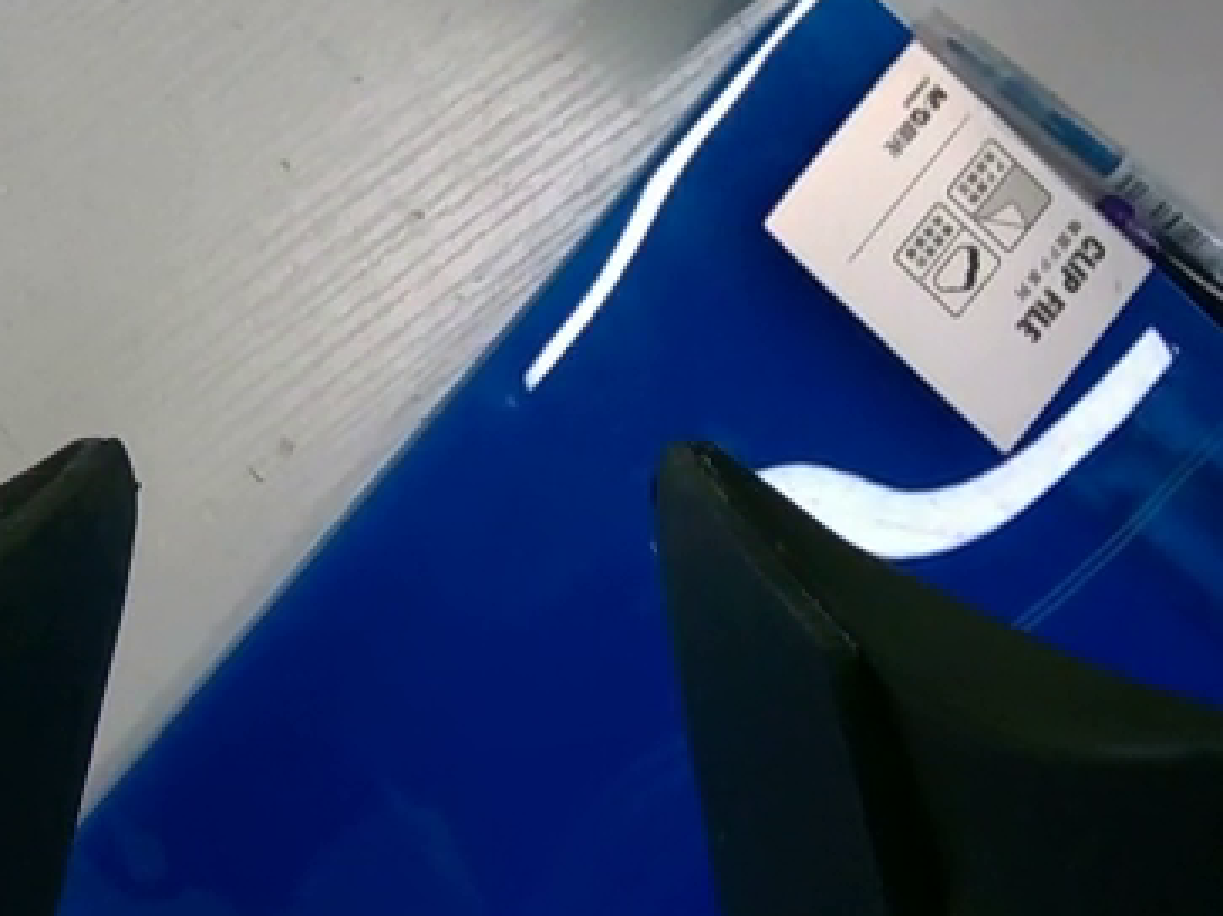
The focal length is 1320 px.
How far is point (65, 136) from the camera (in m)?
0.248
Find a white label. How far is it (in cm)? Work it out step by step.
Pixel: (928, 220)
Edges: (838, 131), (1080, 361)
Apparent span = sqrt((1080 - 838)^2 + (361 - 131)^2) = 334 px
True span: about 6.9 cm
Distance from the camera = focal length * true span / apparent span = 1320 * 6.9 / 334 = 27.3 cm
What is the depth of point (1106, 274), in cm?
26.8
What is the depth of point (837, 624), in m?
0.090
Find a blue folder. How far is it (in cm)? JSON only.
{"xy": [399, 877], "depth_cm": 24.1}
